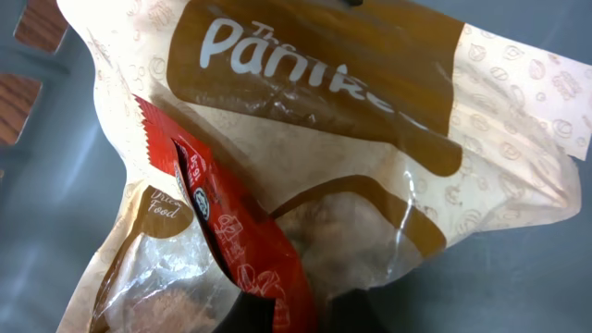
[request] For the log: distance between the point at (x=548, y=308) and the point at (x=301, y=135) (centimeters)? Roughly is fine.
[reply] 10 centimeters.
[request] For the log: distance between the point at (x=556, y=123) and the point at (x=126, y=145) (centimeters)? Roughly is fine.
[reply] 15 centimeters.
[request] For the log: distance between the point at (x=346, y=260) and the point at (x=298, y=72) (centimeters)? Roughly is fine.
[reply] 6 centimeters.
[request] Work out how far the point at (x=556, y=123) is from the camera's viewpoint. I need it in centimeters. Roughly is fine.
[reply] 9 centimeters.
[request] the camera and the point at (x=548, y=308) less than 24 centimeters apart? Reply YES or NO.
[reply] YES.
